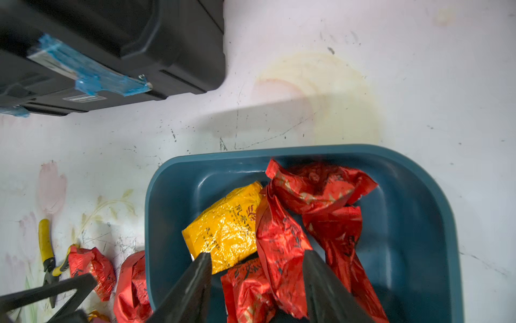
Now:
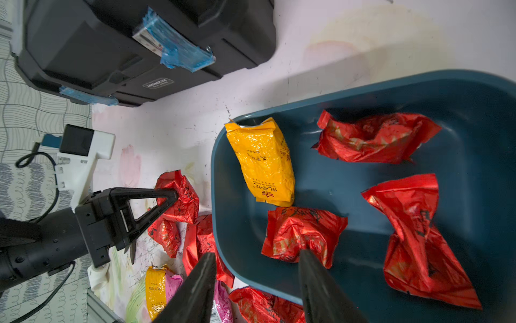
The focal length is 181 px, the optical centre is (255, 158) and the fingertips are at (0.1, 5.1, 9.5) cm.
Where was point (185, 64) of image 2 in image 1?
[112, 89]
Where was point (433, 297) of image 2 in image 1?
out of view
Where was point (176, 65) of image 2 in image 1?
[99, 91]
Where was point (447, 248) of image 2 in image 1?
[368, 283]
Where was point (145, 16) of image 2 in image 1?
[43, 38]
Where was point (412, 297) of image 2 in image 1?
out of view
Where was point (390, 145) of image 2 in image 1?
[337, 201]
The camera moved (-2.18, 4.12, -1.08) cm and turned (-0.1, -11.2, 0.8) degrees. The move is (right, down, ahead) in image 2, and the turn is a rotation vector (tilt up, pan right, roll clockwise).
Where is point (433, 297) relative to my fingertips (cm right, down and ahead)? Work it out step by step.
Same point in image 1: out of view, so can't triangulate
Depth by eye ≈ 13.3 cm
Right of the camera ≈ 13.2 cm
Down from the camera ≈ 9.6 cm
Offset = (right, down, depth) − fingertips = (13.2, 9.6, 13.3) − (0.1, 5.1, 9.5) = (13.1, 4.5, 3.8) cm
Would closing now pinch that exact spot? no
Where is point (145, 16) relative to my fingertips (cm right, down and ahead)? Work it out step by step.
Same point in image 1: (43, 38)
Lens distortion: small, but non-square pixels can throw off triangulation
Depth by eye ≈ 15.8 cm
Right of the camera ≈ -9.6 cm
Down from the camera ≈ -11.5 cm
Offset = (right, down, depth) − fingertips = (-9.6, -11.5, 15.8) − (0.1, 5.1, 9.5) = (-9.7, -16.6, 6.3) cm
Would closing now pinch that exact spot? no
